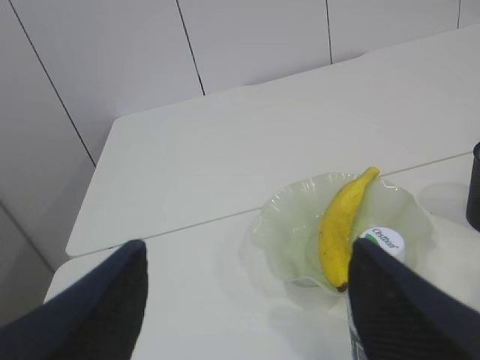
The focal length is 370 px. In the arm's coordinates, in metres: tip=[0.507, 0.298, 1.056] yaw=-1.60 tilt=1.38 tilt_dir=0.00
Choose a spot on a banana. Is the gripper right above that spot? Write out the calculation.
Banana: at (337, 226)
Where the gripper would land: below the image
Error right in the image ~ 0.081 m
Error up in the image ~ 0.280 m
Image right, in the arm's axes = (cos(yaw), sin(yaw)) = (cos(-1.60), sin(-1.60)) = (-0.029, -1.000)
Image up, in the arm's axes = (-sin(yaw), cos(yaw)) = (1.000, -0.029)
Move = error right * image right + error up * image up = 0.081 * (-0.029, -1.000) + 0.280 * (1.000, -0.029) = (0.278, -0.089) m
Target = tip + move = (0.507, 0.298) + (0.278, -0.089) = (0.785, 0.209) m
Distance to move = sqrt(0.278**2 + (-0.089)**2) = 0.292 m
Lined up (within 0.02 m)? 0.292 >= 0.02, so no
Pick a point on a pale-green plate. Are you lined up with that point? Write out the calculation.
Pale-green plate: at (285, 217)
Where the gripper would land: below the image
Error right in the image ~ 0.016 m
Error up in the image ~ 0.333 m
Image right, in the arm's axes = (cos(yaw), sin(yaw)) = (cos(-1.60), sin(-1.60)) = (-0.029, -1.000)
Image up, in the arm's axes = (-sin(yaw), cos(yaw)) = (1.000, -0.029)
Move = error right * image right + error up * image up = 0.016 * (-0.029, -1.000) + 0.333 * (1.000, -0.029) = (0.333, -0.026) m
Target = tip + move = (0.507, 0.298) + (0.333, -0.026) = (0.840, 0.272) m
Distance to move = sqrt(0.333**2 + (-0.026)**2) = 0.334 m
Lined up (within 0.02 m)? 0.334 >= 0.02, so no
